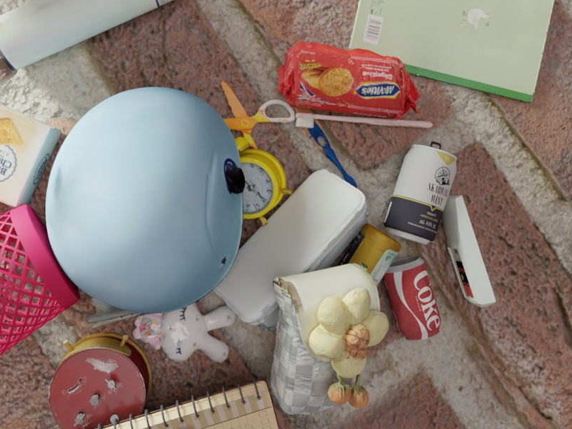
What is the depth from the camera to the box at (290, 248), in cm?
81.6
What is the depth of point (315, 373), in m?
0.660
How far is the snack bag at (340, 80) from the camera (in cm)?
80.0
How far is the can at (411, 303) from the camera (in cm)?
81.2
